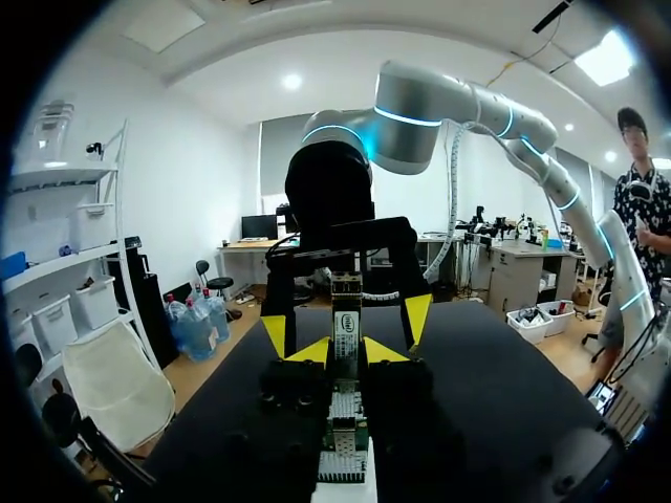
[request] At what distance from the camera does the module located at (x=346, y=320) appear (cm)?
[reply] Somewhere near 10.5 cm.
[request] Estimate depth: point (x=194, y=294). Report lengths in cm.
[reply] Close to 167.8 cm.
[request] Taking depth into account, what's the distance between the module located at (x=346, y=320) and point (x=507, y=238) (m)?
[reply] Best guess: 2.929 m.
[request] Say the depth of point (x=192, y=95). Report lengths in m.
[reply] Approximately 1.528 m.
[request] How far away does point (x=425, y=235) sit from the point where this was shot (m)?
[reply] Looks like 2.571 m.
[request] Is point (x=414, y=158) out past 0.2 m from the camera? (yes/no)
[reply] yes
